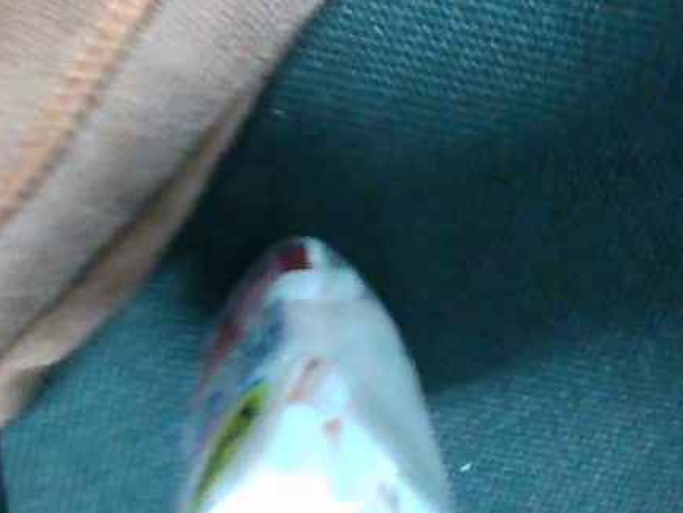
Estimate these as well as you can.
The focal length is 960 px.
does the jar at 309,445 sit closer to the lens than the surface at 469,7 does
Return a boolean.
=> true
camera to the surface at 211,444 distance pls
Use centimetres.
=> approximately 12.3 centimetres
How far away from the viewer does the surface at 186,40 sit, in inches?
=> approximately 5.0 inches
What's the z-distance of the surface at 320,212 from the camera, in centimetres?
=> approximately 16.2 centimetres
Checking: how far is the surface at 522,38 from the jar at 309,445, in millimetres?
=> approximately 75 millimetres
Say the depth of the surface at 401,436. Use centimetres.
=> approximately 12.2 centimetres
